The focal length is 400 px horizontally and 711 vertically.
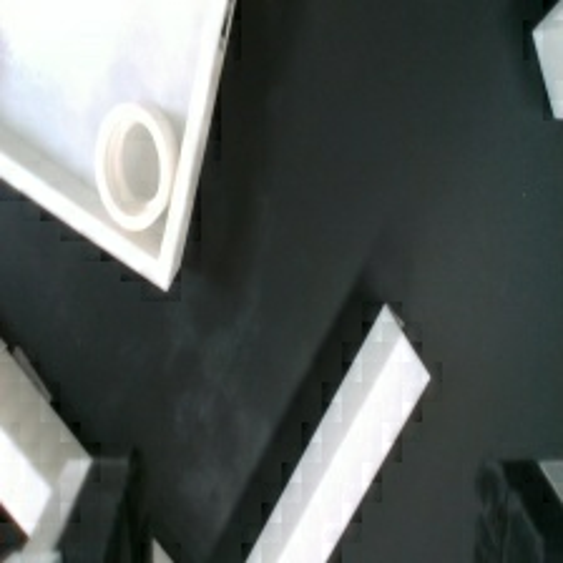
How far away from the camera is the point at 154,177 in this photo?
0.668 ft

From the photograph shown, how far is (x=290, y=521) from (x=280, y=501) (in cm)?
1.8

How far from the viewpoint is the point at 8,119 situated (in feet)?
0.654

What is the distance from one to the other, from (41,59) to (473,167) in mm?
226

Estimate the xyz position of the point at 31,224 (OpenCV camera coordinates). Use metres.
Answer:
(-0.134, -0.015, 0.210)

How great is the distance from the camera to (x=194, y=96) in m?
0.176

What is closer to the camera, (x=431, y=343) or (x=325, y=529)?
(x=325, y=529)

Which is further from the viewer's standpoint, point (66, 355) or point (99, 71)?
point (66, 355)

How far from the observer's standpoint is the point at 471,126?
21.4cm

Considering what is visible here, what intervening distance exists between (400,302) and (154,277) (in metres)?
0.133

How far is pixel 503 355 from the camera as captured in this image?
0.762 ft

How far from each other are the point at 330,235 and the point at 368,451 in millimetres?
67

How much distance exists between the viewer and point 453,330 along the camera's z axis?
229 millimetres

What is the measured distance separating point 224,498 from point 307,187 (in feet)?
0.373

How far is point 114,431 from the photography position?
0.226 metres

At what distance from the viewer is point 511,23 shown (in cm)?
20.8

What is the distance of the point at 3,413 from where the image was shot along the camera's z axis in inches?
7.74

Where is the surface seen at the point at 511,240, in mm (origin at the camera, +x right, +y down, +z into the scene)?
(127, -12, 224)

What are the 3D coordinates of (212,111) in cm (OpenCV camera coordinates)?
(-3.7, -4.8, 20.3)

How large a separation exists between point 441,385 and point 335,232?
0.269ft

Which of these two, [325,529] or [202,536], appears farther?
[202,536]
